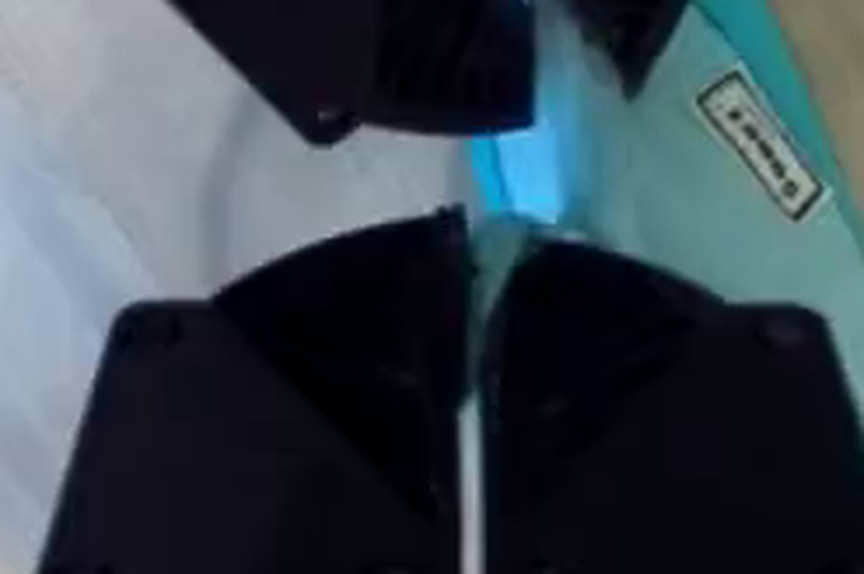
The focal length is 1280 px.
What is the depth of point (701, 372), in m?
0.141
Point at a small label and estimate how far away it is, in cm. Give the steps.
Position in the image: (736, 113)
Endpoints: (715, 81), (808, 212)
Span in pixels = √((808 - 715)² + (212 - 81)²) = 161 px
Real span ≈ 3.5 cm
Depth = focal length · real span / span in pixels = 1280 · 3.5 / 161 = 27.8 cm
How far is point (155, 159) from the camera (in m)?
0.331
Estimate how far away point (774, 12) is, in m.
0.302
